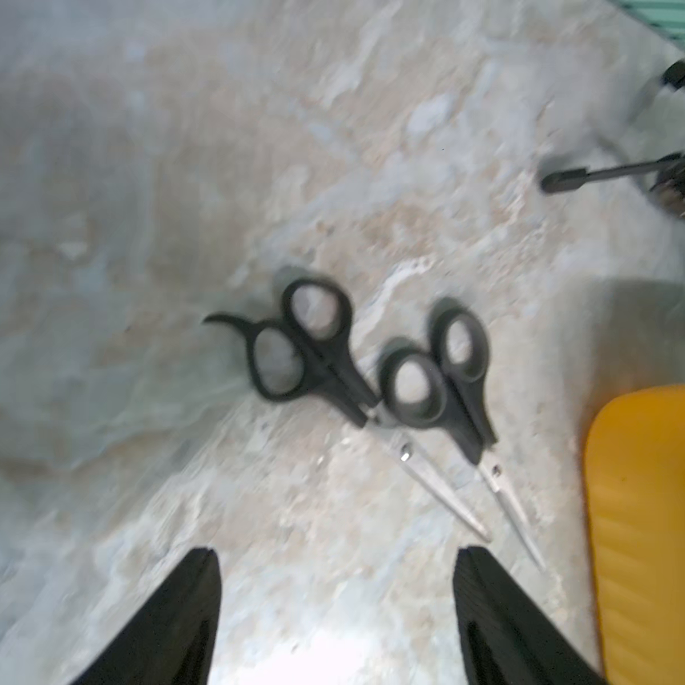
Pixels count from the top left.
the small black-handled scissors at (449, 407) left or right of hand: Right
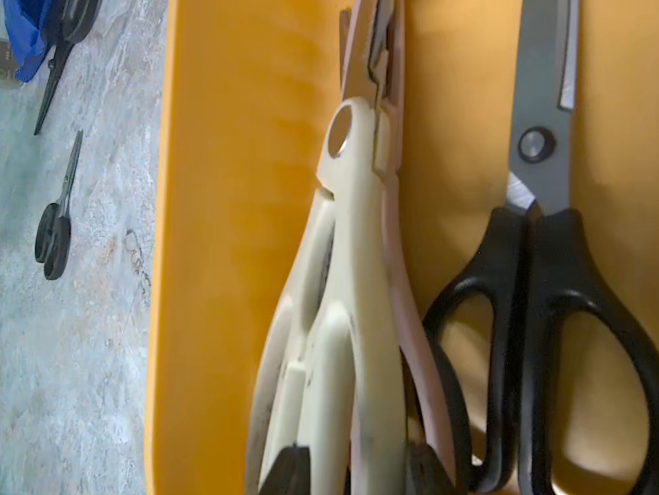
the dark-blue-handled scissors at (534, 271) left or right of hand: Right
